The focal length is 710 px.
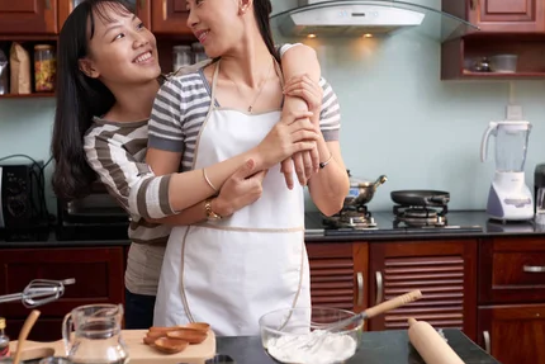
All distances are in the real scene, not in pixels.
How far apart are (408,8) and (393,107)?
73 cm

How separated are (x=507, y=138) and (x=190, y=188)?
2268mm

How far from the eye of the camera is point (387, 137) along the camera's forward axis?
3.46 metres

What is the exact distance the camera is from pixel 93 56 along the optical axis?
177 cm

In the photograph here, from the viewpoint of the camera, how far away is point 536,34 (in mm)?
3201

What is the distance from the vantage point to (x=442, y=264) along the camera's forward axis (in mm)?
2870

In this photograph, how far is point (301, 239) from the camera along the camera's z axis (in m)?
1.71

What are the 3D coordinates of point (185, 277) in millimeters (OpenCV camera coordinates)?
(-204, 223, 1650)

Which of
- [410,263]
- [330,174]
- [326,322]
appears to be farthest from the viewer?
[410,263]

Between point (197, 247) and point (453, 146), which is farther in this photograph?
point (453, 146)

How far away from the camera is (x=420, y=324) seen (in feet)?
4.57

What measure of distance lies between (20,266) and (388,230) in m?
1.46

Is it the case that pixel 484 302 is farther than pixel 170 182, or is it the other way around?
pixel 484 302

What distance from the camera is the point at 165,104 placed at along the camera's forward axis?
1657 millimetres

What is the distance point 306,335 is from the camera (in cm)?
130

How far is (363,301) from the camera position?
285 centimetres

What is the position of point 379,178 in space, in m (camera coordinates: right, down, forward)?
(0.48, -0.02, 3.20)

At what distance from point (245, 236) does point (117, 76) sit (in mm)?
529

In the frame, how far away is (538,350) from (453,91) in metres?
1.27

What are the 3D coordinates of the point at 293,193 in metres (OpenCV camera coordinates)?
(0.05, 0.03, 1.68)

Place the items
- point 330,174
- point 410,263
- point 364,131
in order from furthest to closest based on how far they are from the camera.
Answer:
1. point 364,131
2. point 410,263
3. point 330,174

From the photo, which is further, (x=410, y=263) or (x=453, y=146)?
(x=453, y=146)

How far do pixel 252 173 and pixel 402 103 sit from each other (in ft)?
6.71
